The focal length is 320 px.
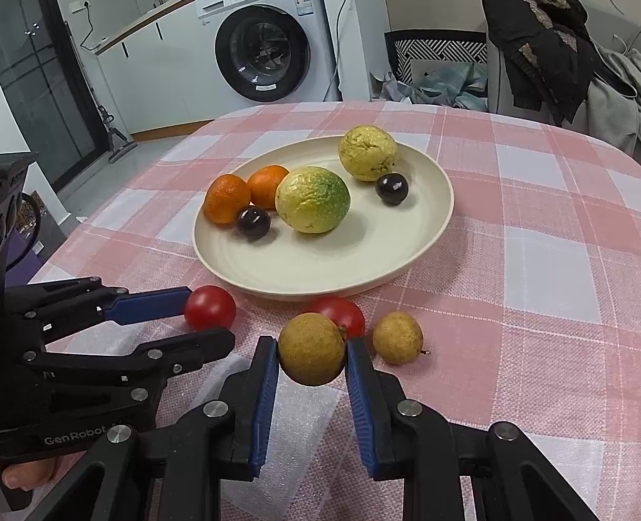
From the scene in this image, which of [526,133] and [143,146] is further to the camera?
[143,146]

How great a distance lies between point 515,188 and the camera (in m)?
0.267

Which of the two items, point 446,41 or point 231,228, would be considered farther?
point 446,41

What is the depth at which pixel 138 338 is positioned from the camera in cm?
21.3

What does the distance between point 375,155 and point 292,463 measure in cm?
23.9

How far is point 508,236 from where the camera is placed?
0.226 m

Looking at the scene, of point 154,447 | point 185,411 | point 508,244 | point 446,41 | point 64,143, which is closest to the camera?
point 154,447

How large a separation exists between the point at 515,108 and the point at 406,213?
0.990 m

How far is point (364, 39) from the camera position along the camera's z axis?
3.957 ft

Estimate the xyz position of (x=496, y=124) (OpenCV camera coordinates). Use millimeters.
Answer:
(245, -188, 370)

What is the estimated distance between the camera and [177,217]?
32.6 centimetres

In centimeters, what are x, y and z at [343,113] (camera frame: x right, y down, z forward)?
(3.7, -22.5, 45.7)

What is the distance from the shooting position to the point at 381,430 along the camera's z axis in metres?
0.072

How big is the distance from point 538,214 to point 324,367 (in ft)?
0.790

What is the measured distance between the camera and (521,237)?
0.730 ft

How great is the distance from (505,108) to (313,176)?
3.546 ft

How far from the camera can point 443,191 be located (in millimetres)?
240

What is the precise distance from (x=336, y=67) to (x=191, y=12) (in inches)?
35.52

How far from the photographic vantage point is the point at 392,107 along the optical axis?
0.448m

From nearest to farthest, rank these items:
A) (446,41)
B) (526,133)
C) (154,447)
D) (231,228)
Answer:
(154,447), (231,228), (526,133), (446,41)

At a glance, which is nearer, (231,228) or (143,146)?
(231,228)

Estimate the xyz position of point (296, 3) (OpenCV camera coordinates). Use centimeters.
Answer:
(-9.3, -112.5, 107.6)
